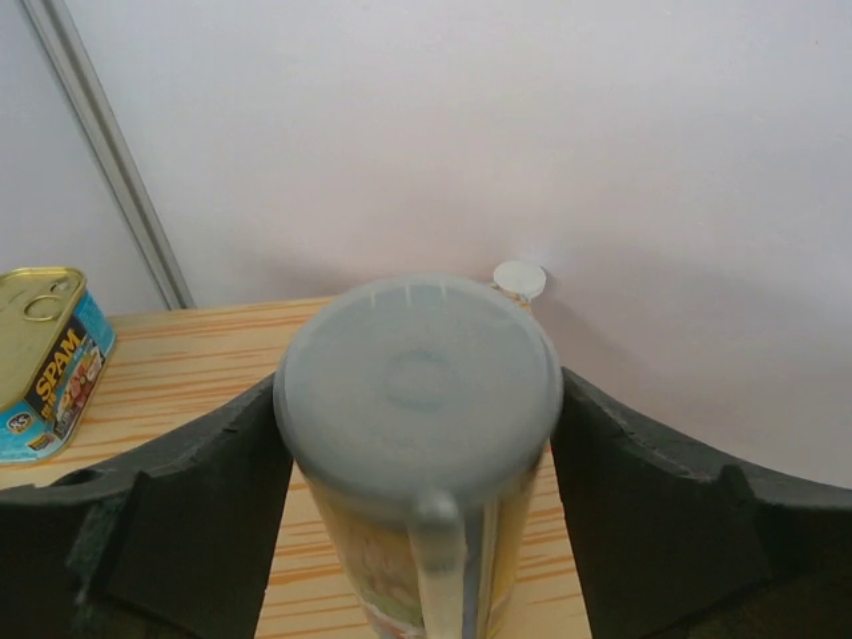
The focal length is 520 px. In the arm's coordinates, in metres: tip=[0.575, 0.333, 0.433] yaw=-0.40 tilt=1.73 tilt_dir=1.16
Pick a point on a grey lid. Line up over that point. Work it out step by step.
Grey lid: pixel (418, 386)
Going straight down, the gripper lands at: (423, 377)
Gap right in the picture ≈ -0.001 m
Gap up in the picture ≈ -0.025 m
Picture right, in the arm's axes = (cos(yaw), sin(yaw)) = (cos(-0.40), sin(-0.40)) = (0.921, -0.389)
Picture up, in the arm's axes = (-sin(yaw), cos(yaw)) = (0.389, 0.921)
Move = gap right × picture right + gap up × picture up = -0.001 × (0.921, -0.389) + (-0.025) × (0.389, 0.921) = (-0.011, -0.023) m
Goal = tip + move = (0.575, 0.333) + (-0.011, -0.023) = (0.564, 0.310) m
Distance to move = √((-0.011)² + (-0.023)²) = 0.025 m
Lined up already (within 0.02 m)? 0.025 ≥ 0.02, so no
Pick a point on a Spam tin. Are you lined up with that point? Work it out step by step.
Spam tin: pixel (47, 353)
Going straight down, the gripper lands at: (423, 377)
Gap right in the picture ≈ -0.191 m
Gap up in the picture ≈ 0.083 m
Picture right, in the arm's axes = (cos(yaw), sin(yaw)) = (cos(-0.40), sin(-0.40)) = (0.921, -0.389)
Picture up, in the arm's axes = (-sin(yaw), cos(yaw)) = (0.389, 0.921)
Move = gap right × picture right + gap up × picture up = -0.191 × (0.921, -0.389) + 0.083 × (0.389, 0.921) = (-0.144, 0.151) m
Goal = tip + move = (0.575, 0.333) + (-0.144, 0.151) = (0.431, 0.484) m
Distance to move = √((-0.144)² + 0.151²) = 0.209 m
Lined up (within 0.02 m)? 0.209 ≥ 0.02, so no
